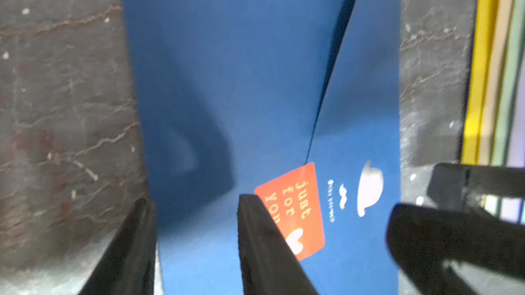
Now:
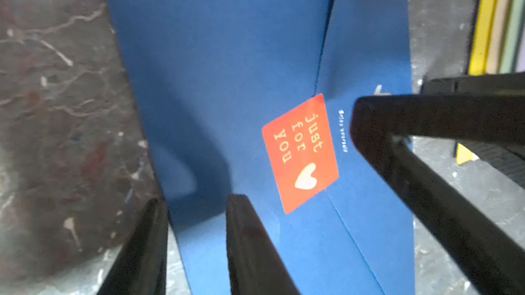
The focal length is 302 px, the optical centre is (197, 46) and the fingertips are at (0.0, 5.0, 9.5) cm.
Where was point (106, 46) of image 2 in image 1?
[127, 163]
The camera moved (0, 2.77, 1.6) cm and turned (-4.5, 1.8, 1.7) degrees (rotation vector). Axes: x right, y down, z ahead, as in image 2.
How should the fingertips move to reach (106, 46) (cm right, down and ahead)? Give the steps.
Match in image 1: (127, 163)
Lens distortion: small, but non-square pixels can throw off triangulation
Depth by eye ≈ 8.2 cm
Right of the camera = (x - centre x) * depth / focal length = (106 - 197) * 8.2 / 302 = -2.5 cm
Down from the camera = (y - centre y) * depth / focal length = (46 - 46) * 8.2 / 302 = 0.0 cm
Offset = (right, down, depth) - fingertips = (-2.5, 0.0, 8.2) - (0.0, 5.0, 9.5) = (-2.5, -5.0, -1.3) cm
Between the fingers? no
